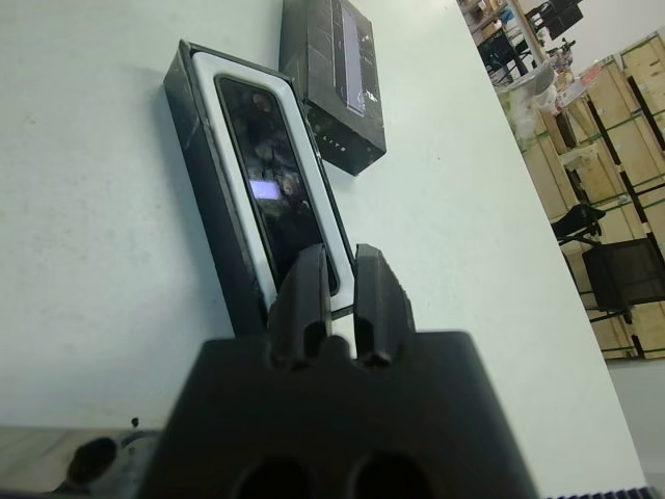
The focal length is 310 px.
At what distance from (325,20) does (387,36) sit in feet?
0.529

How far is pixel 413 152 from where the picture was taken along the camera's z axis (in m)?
0.248

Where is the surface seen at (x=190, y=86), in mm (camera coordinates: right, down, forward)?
(-50, -59, 101)

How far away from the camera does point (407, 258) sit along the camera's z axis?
194 mm

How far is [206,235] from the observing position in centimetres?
10.7

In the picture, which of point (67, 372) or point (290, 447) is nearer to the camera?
point (290, 447)

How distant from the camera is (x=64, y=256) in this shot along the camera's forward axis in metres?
0.080

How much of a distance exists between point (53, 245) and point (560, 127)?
308.7 cm

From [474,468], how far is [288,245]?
8.3 centimetres

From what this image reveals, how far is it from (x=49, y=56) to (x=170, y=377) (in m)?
0.105

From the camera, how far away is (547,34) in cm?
321.6

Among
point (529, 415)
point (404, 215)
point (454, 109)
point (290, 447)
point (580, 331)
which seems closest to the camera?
point (290, 447)

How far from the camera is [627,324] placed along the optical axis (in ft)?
6.662

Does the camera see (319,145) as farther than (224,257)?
Yes

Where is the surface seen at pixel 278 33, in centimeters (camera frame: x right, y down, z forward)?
(-3.7, -13.2, 17.4)

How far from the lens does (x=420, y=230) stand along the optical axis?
0.217m

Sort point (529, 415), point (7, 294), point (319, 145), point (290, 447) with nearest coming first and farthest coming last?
point (290, 447)
point (7, 294)
point (319, 145)
point (529, 415)

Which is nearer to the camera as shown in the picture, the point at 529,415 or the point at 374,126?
the point at 374,126

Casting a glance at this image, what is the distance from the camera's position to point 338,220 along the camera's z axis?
0.416 ft

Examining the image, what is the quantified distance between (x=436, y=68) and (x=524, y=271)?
26.3 cm

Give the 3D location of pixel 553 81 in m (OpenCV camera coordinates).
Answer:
(1.449, -1.280, 2.102)

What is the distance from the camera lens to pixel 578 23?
3048 mm

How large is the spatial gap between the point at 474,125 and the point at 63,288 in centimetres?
44.9
